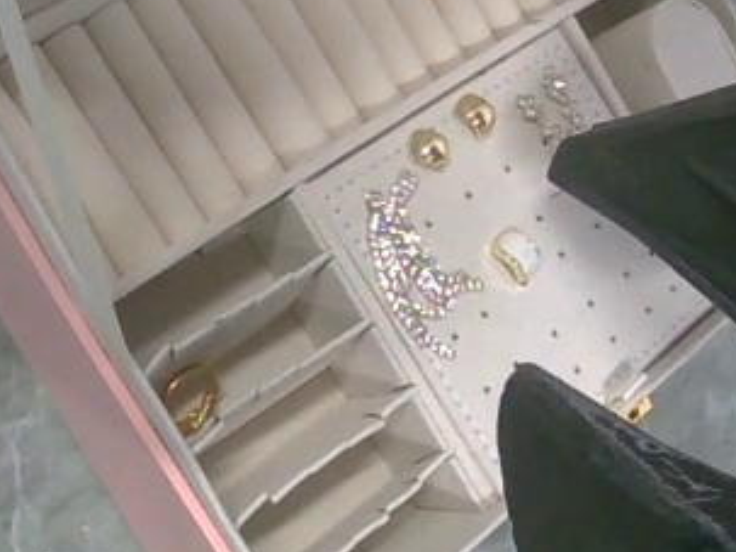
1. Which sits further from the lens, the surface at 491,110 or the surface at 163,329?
The surface at 491,110.
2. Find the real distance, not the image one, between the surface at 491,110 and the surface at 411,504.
4.4 inches.
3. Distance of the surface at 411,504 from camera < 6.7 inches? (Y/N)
N.
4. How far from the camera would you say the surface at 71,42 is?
9.9 inches.
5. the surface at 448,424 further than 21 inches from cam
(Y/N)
N.
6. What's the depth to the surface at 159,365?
9.6 inches.
